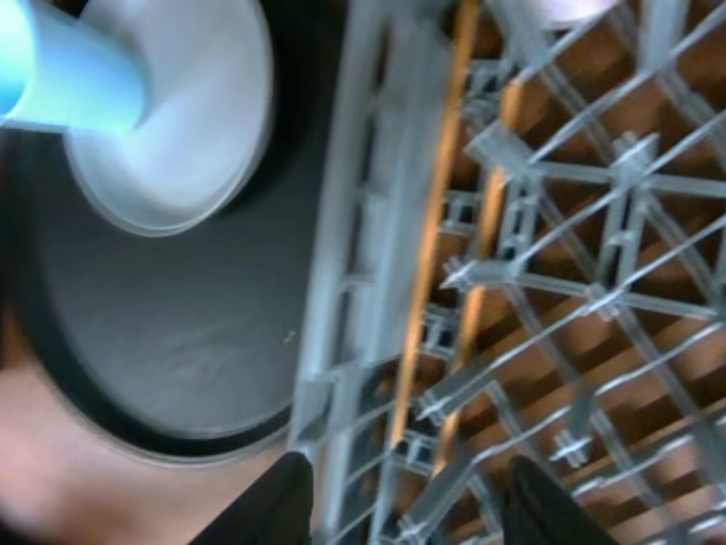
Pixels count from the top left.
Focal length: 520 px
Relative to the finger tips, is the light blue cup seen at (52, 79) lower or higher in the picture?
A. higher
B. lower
A. higher
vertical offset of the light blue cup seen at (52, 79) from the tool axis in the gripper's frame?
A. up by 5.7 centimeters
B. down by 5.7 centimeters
A. up by 5.7 centimeters
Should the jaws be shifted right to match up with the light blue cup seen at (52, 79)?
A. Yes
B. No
B. No
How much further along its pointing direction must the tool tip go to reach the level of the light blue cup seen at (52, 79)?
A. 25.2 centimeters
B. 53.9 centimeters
A. 25.2 centimeters
